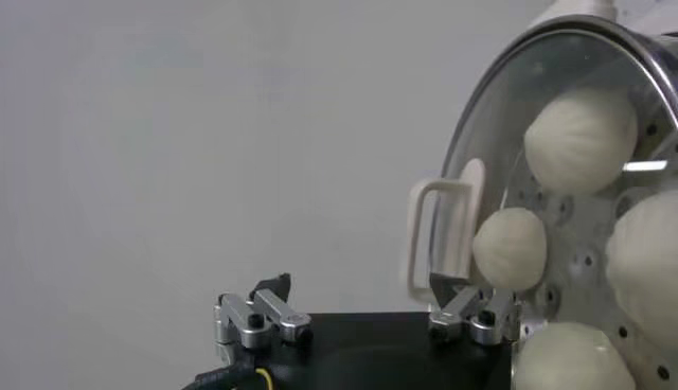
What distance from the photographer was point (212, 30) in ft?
1.852

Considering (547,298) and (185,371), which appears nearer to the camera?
(547,298)

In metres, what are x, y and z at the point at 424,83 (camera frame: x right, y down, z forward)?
(0.136, -0.190, 0.574)

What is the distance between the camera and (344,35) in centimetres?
56.9

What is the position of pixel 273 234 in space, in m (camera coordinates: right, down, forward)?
(-0.113, 0.060, 0.574)

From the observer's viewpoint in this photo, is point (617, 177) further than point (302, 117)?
No

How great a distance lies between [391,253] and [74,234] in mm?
528

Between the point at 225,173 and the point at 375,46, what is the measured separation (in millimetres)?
324

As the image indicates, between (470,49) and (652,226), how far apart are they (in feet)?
1.621

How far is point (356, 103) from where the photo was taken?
1.876ft

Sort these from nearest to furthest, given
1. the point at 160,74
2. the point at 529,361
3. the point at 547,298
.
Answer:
the point at 529,361 < the point at 547,298 < the point at 160,74

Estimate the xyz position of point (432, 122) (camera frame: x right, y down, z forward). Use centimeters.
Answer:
(15.0, -12.5, 57.6)

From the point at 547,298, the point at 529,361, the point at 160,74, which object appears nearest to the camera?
the point at 529,361

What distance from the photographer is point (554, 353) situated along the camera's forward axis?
22.3 cm

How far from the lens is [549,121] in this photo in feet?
0.800

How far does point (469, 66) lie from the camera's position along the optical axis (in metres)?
0.576

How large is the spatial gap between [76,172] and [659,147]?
0.730 metres

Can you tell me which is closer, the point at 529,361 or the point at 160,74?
the point at 529,361

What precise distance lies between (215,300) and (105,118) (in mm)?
351

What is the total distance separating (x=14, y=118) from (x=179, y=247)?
1.126 ft

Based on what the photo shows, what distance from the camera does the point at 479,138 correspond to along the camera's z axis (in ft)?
1.135

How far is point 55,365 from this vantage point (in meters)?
0.578

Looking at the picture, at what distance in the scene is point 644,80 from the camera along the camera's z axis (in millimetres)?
217
